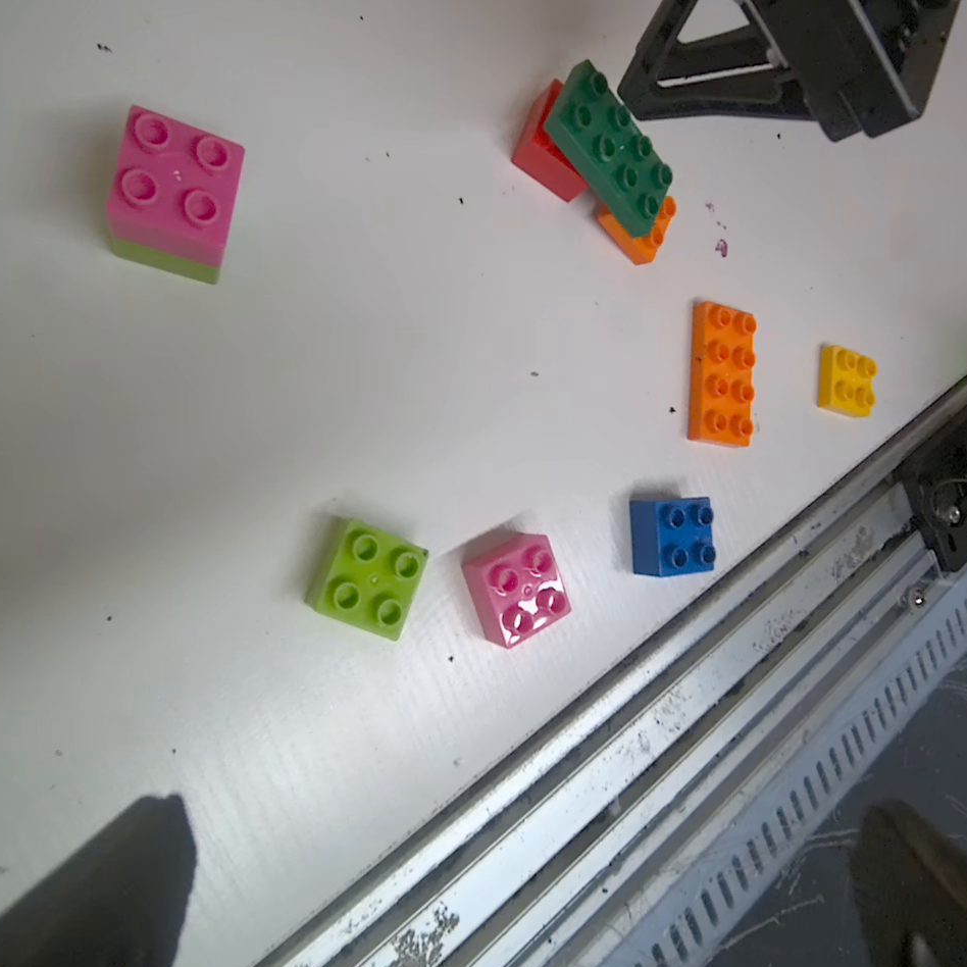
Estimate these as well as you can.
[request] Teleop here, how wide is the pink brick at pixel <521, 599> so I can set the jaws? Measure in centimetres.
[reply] 3.5 centimetres wide.
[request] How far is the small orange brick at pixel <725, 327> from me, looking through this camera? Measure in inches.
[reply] 13.0 inches, roughly.
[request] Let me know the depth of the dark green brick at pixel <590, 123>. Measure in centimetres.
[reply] It's roughly 28.0 centimetres from the lens.
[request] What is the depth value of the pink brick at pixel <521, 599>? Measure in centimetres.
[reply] About 26.2 centimetres.
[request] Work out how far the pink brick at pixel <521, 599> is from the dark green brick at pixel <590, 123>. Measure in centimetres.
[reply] My estimate is 18.2 centimetres.
